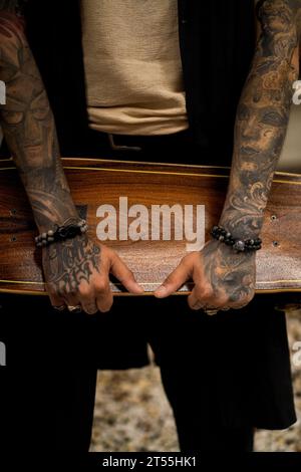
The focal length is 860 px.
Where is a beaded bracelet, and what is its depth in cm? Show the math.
Position in the image: (62, 232)
Edge pixels: (35, 242), (86, 224)
Span in pixels = sqrt((86 - 35)**2 + (242 - 224)**2) = 54 px
Physical span ~ 7.3 cm
Depth = focal length * physical span / span in pixels = 860 * 7.3 / 54 = 116.3 cm
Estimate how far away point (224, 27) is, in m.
1.241
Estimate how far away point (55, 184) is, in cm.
118.3
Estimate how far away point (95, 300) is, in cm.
116.4
